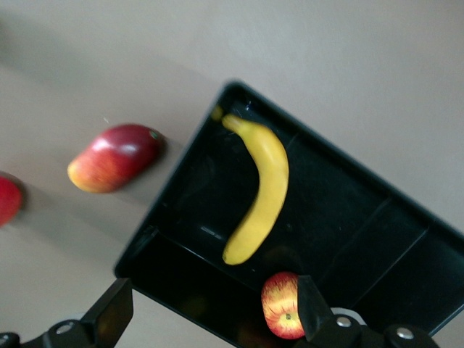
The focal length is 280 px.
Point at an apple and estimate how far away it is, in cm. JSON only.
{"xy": [283, 316], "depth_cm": 34.3}
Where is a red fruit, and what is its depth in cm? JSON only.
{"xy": [8, 199], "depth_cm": 35.5}
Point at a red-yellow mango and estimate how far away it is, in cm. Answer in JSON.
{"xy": [115, 155], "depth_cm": 30.9}
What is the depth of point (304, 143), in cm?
34.3
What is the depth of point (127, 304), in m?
0.144
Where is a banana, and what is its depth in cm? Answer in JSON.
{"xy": [261, 185], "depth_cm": 32.4}
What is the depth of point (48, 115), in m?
0.358
